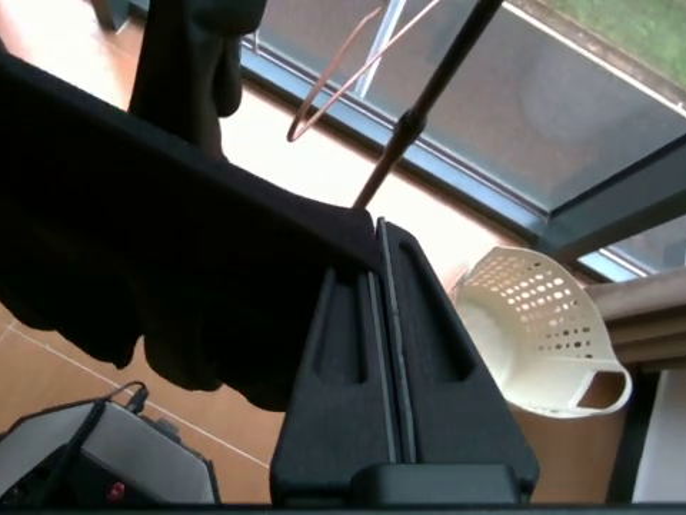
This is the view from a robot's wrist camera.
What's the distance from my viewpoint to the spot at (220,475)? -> approx. 3.6 feet
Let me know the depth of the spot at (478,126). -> approx. 4.2 feet
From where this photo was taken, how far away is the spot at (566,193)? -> approx. 4.5 feet
